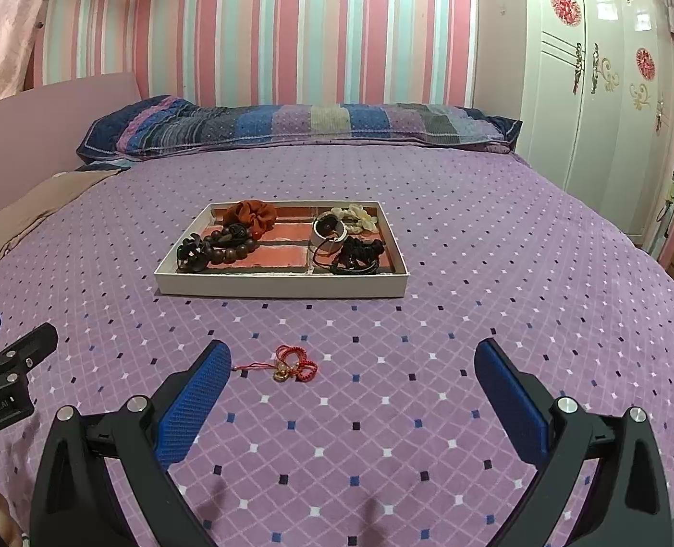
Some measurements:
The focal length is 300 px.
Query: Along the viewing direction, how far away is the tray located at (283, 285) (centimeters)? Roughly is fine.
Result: 35
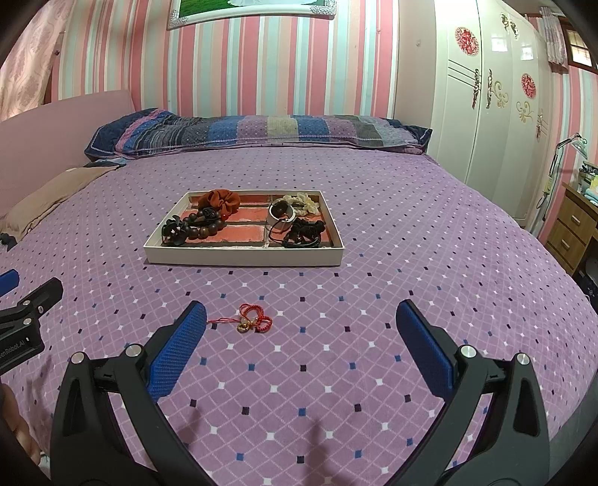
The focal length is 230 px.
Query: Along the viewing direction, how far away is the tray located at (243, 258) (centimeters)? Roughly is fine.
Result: 34
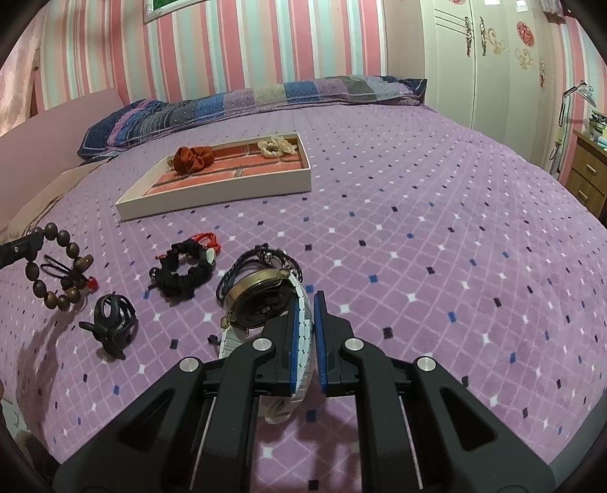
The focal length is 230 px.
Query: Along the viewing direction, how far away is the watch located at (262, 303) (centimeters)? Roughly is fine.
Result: 12
